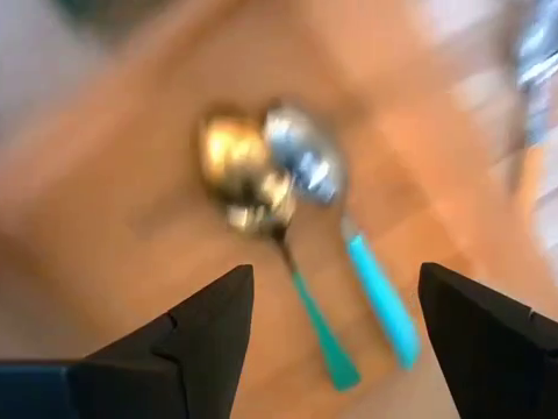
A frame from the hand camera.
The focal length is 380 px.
Need the left-right offset of the teal plastic handle at pixel [385, 300] wrt the fingertips. Reply in plain English.
From here, 0.041 m to the right.
Is the teal plastic handle at pixel [385, 300] beyond where the jaws end up after a 0.05 m advance along their pointing direction?
yep
Homework: given the wrist camera view, must the robot's hand move up or down to point directly at the teal plastic handle at pixel [385, 300]? Reply in plain English.
It has to go down to point at the teal plastic handle at pixel [385, 300].
